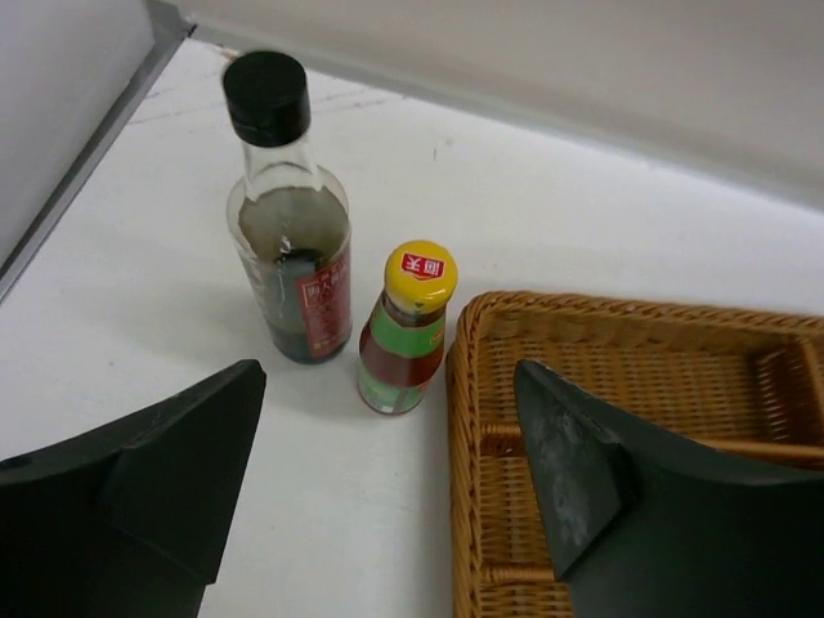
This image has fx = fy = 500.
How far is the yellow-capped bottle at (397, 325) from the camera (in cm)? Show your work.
Physical span ≈ 4.0 cm
Edges: (369, 320), (443, 334)
Span in the image = √((443 − 369)² + (334 − 320)²) = 75 px
Depth = focal length × physical span ÷ span in the image = 500 × 4.0 ÷ 75 = 26.7 cm
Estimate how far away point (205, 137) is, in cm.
48.0
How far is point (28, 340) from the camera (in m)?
0.38
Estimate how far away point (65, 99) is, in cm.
48.7
